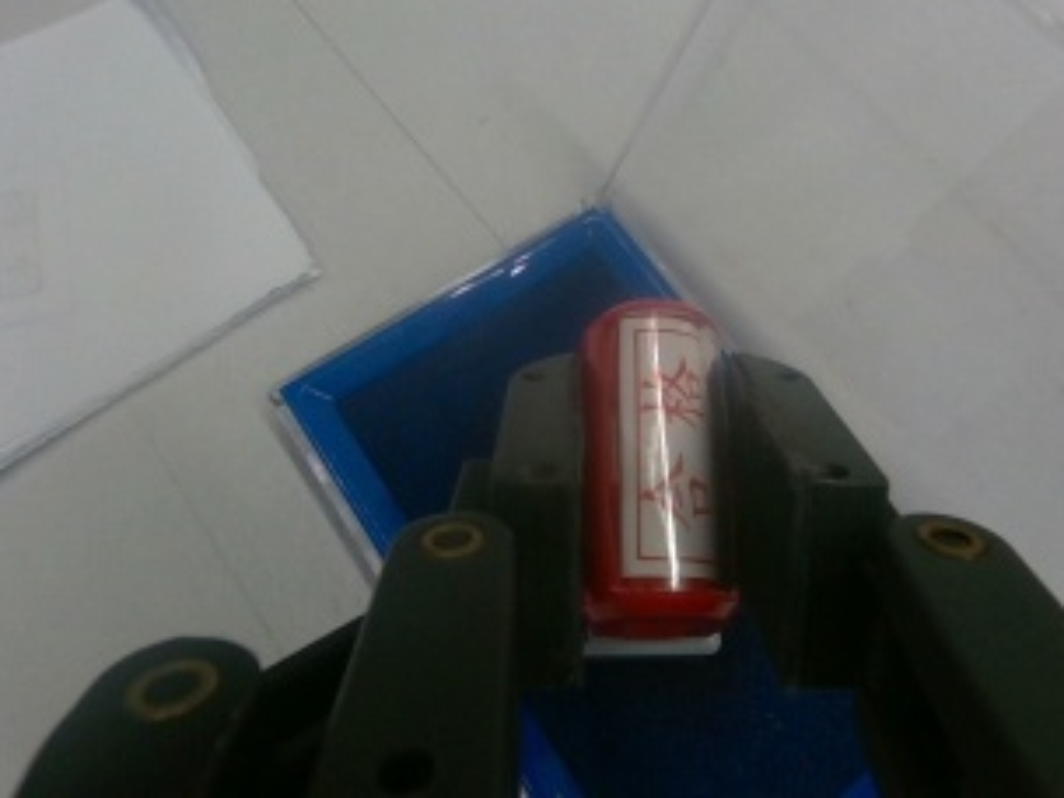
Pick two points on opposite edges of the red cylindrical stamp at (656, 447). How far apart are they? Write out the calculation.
True span ~ 4.1 cm
Edge pixels: (654, 302), (660, 638)
Apparent span = sqrt((660 - 654)**2 + (638 - 302)**2) = 336 px
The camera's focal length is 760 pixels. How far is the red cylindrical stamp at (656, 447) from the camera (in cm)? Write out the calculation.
Depth = focal length * true span / apparent span = 760 * 4.1 / 336 = 9.3 cm
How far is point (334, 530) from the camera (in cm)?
16.2
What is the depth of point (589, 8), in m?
0.221
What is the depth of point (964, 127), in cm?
21.2
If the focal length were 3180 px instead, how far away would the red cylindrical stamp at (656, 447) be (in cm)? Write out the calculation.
Depth = focal length * true span / apparent span = 3180 * 4.1 / 336 = 38.8 cm
